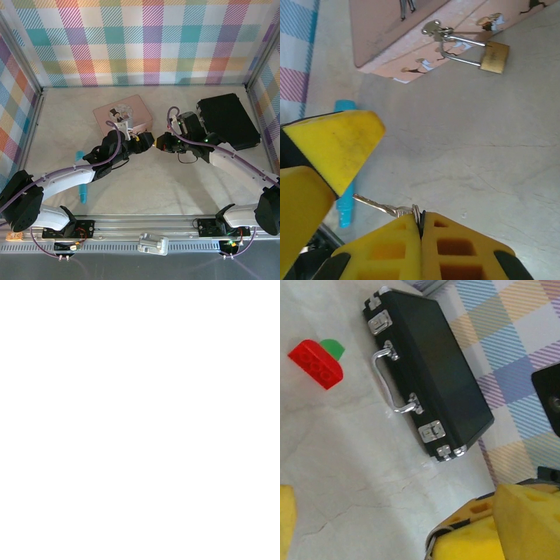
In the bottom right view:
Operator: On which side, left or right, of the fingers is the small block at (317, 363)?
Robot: Easy: left.
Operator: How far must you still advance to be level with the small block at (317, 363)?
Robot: 24.1 centimeters.
